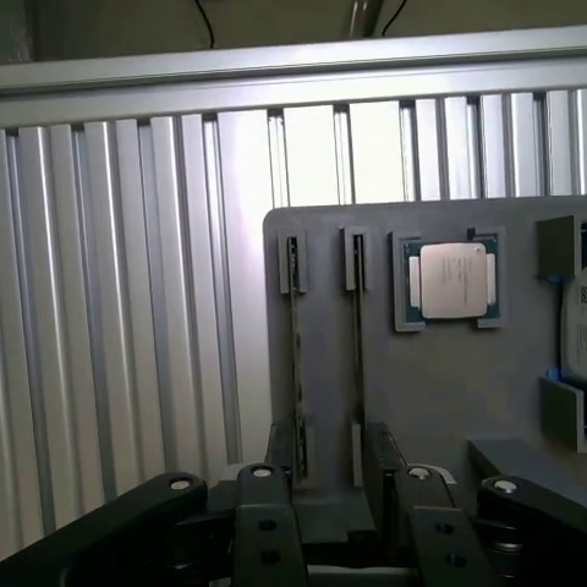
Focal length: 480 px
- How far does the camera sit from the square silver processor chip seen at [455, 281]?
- The square silver processor chip seen at [455, 281] appears at a camera distance of 0.271 m.
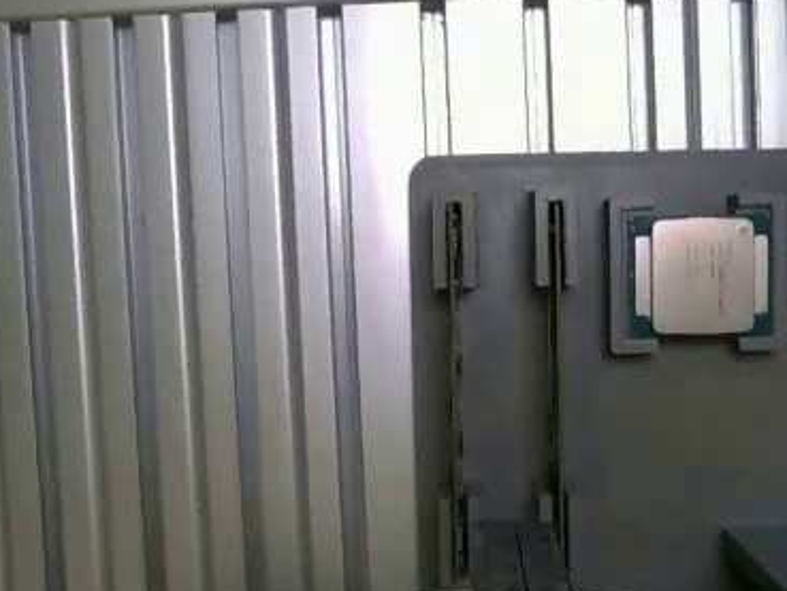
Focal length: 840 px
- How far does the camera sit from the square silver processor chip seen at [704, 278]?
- The square silver processor chip seen at [704, 278] appears at a camera distance of 0.304 m.
